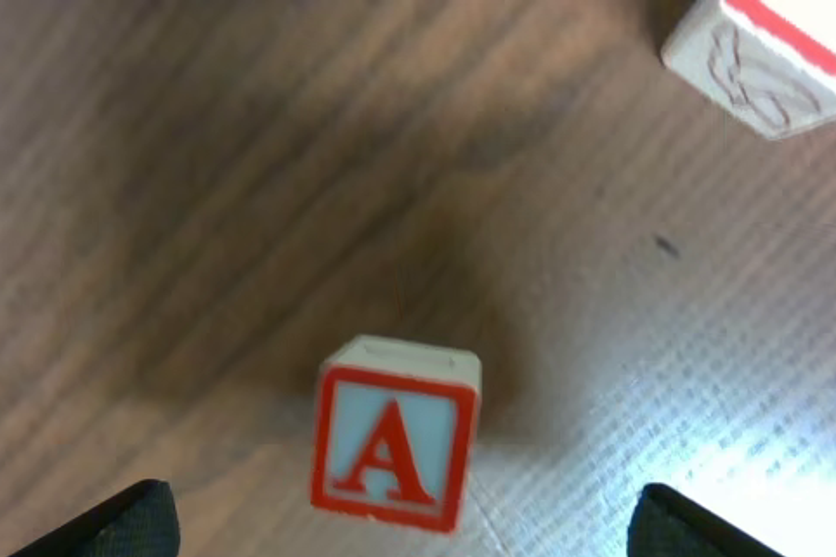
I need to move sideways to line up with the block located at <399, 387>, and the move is 1 millimeter right.
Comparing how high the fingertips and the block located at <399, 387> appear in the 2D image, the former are lower.
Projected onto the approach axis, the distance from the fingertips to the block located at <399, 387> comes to 16 millimeters.
